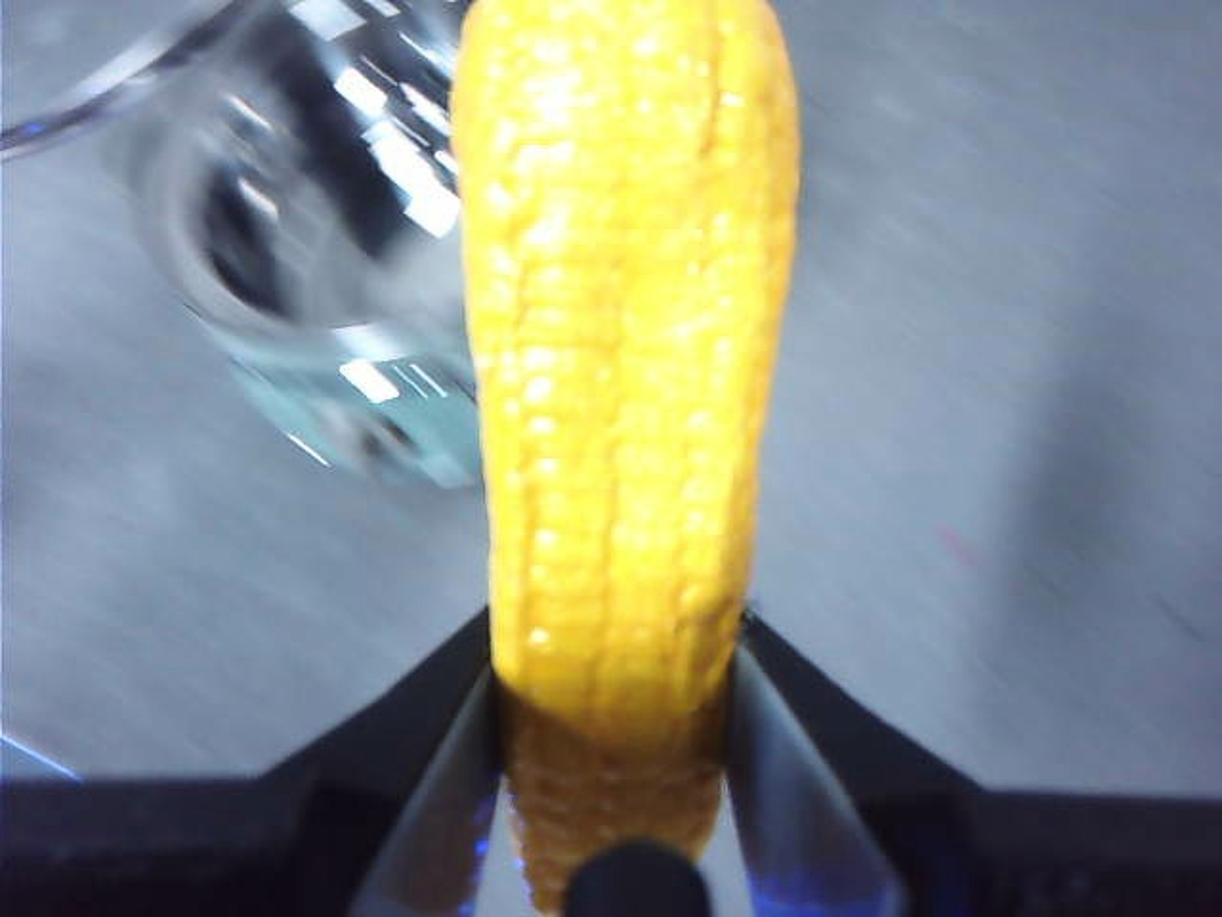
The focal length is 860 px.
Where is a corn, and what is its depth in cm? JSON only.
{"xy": [625, 128], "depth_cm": 8.4}
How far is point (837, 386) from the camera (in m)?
0.439
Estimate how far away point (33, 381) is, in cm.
53.6
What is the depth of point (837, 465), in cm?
42.1
